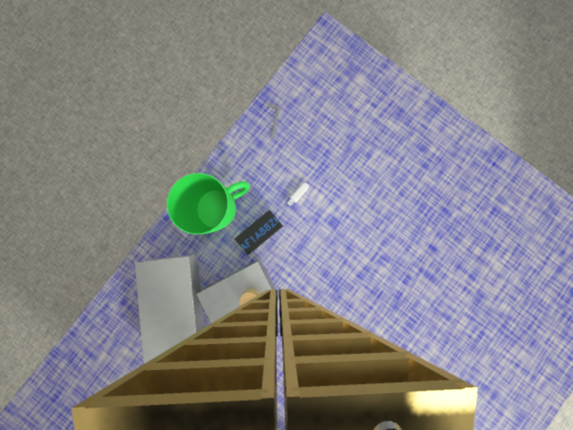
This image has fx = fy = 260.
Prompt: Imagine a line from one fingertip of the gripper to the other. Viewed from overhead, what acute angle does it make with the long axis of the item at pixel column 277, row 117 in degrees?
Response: 76

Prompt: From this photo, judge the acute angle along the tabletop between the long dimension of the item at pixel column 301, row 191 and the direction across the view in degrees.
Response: 48

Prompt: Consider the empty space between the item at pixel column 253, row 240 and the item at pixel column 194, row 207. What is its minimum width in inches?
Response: 1.0

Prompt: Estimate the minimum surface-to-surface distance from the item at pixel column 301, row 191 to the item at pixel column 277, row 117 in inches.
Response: 4.1

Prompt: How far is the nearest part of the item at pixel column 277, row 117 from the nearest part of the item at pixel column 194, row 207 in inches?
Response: 4.4

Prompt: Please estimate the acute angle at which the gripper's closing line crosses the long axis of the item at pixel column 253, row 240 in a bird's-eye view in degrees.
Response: 38

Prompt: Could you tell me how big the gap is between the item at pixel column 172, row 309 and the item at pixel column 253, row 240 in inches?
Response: 3.2

